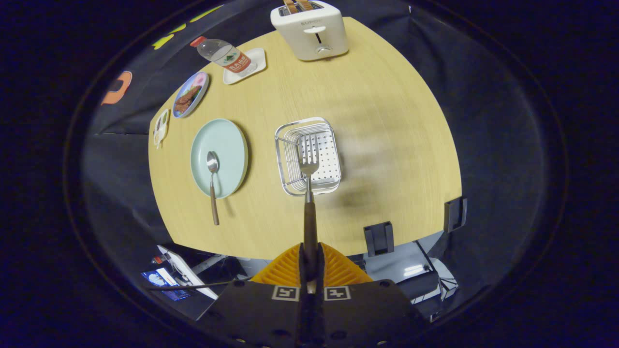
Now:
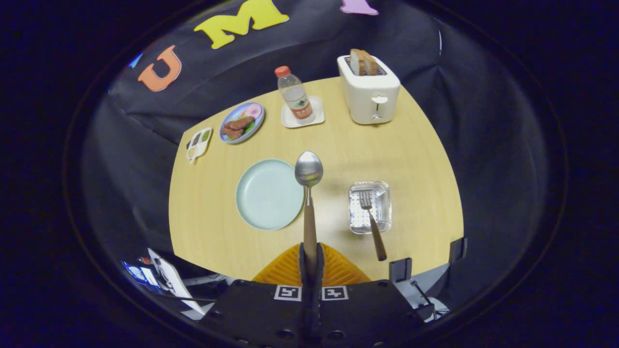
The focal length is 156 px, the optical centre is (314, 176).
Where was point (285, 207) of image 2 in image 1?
[233, 167]
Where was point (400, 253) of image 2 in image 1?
[374, 215]
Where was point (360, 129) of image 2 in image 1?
[308, 66]
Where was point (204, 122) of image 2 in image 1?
[163, 106]
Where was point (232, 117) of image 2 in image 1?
[182, 93]
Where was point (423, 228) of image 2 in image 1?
[405, 180]
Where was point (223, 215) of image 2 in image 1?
[190, 190]
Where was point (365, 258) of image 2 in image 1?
[331, 222]
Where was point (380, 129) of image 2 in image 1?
[334, 62]
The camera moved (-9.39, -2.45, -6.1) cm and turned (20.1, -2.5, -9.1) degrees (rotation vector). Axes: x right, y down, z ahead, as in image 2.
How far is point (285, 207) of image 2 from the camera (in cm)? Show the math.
Match in image 1: (233, 167)
Lens distortion: too large to triangulate
Depth by eye ≈ 37.3 cm
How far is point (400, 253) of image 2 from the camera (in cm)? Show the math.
Match in image 1: (374, 215)
Lens distortion: too large to triangulate
Depth by eye ≈ 27.4 cm
